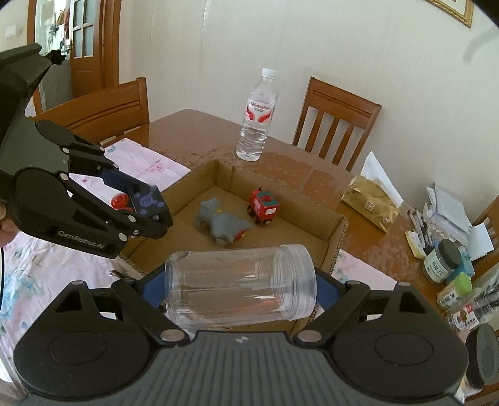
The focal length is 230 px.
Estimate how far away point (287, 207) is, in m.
0.38
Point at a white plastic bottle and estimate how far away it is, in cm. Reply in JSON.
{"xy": [262, 99], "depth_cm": 43.7}
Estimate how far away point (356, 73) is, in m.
0.88
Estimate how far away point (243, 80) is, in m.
1.19
